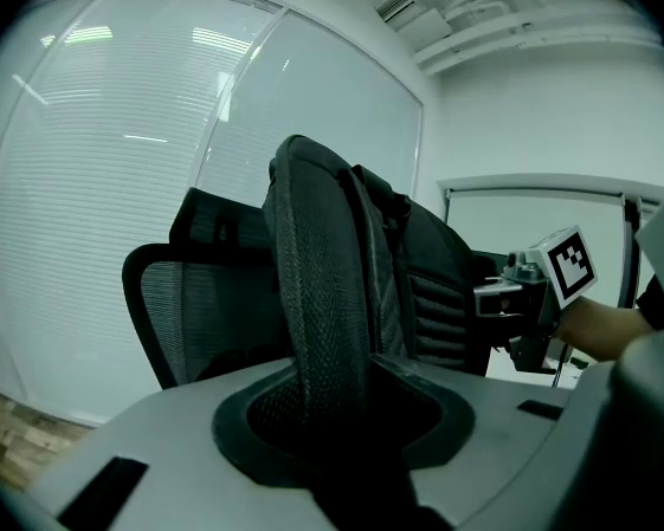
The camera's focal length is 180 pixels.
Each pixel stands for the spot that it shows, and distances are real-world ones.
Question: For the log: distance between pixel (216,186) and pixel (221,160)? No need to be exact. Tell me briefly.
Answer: I'd say 4 inches.

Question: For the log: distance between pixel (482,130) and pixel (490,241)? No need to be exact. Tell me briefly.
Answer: I'd say 37 inches.

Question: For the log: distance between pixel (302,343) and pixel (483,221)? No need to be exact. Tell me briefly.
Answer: I'd say 66 inches.

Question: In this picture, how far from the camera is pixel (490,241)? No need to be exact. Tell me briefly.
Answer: Approximately 43 inches.

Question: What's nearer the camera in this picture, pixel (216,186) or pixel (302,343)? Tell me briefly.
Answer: Pixel (302,343) is nearer.

